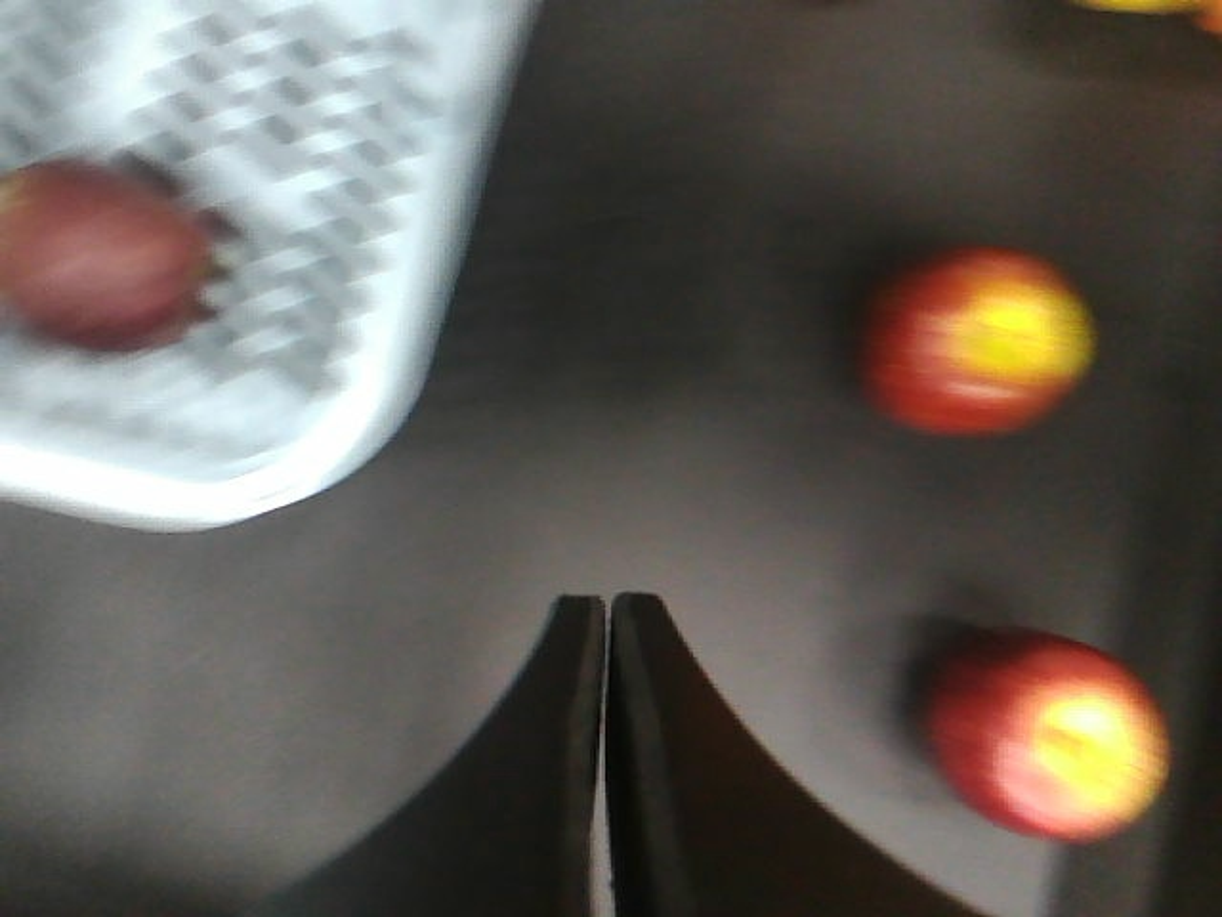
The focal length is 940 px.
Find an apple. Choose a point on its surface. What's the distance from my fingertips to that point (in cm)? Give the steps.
Where the fingertips would meet: pixel (609, 663), depth ≈ 12.0 cm
Apple: pixel (1045, 734), depth ≈ 34.9 cm
Ahead = object depth - fingertip depth = 34.9 - 12.0 = 22.9 cm
Right of the fingertips ≈ 16.0 cm
Down from the fingertips ≈ 8.2 cm
Distance = √(ahead² + right² + down²) = √(22.9² + 16.0² + 8.2²) = 29.1 cm
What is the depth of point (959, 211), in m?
0.46
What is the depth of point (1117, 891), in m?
0.42
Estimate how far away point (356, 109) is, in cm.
42.6
